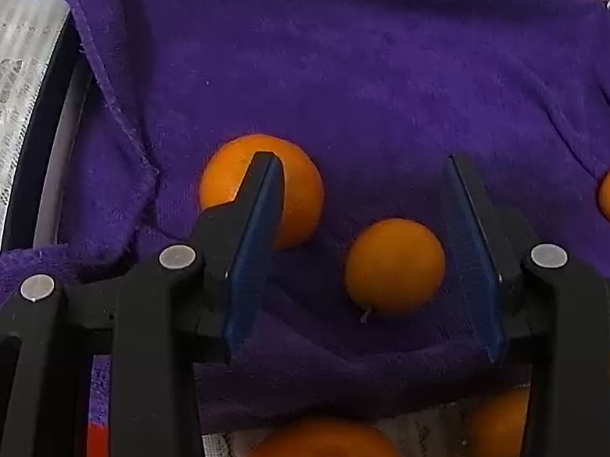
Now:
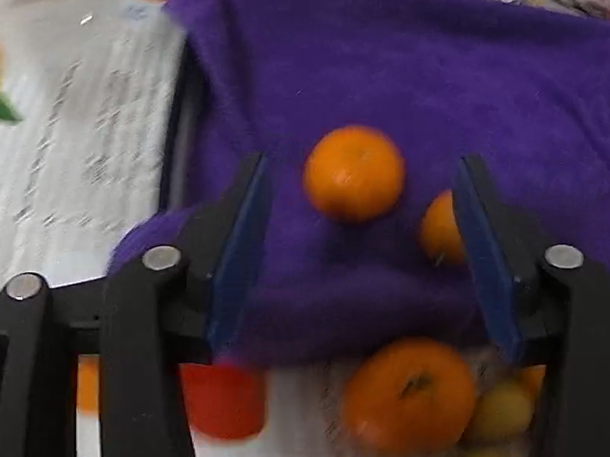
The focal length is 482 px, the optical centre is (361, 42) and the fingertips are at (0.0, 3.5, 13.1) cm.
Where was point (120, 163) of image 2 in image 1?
out of view
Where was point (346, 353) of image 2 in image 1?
[250, 421]
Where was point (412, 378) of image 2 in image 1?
out of view
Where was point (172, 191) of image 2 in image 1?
[42, 208]
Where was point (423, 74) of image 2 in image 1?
[364, 57]
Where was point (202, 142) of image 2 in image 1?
[85, 147]
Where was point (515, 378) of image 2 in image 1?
[462, 451]
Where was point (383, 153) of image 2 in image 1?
[298, 164]
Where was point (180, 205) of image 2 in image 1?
[51, 227]
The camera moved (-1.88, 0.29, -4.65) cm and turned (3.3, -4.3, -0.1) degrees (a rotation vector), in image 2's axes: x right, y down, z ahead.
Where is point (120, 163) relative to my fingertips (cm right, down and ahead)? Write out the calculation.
In image 1: out of view, so can't triangulate
Estimated depth ≈ 19.0 cm
Right of the camera ≈ -10.7 cm
Down from the camera ≈ 5.4 cm
From the fingertips = (right, down, depth) − fingertips = (-10.7, 5.4, 19.0) − (0.0, 3.5, 13.1) = (-10.7, 1.9, 5.9) cm
Is that point where the fingertips would close? no
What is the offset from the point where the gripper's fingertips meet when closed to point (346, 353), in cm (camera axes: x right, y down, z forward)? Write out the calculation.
In image 1: (250, 421)
Lens distortion: too large to triangulate
Estimated depth ≈ 13.7 cm
Right of the camera ≈ -0.5 cm
Down from the camera ≈ 10.4 cm
From the fingertips = (right, down, depth) − fingertips = (-0.5, 10.4, 13.7) − (0.0, 3.5, 13.1) = (-0.5, 6.9, 0.6) cm
Is that point where the fingertips would close? no
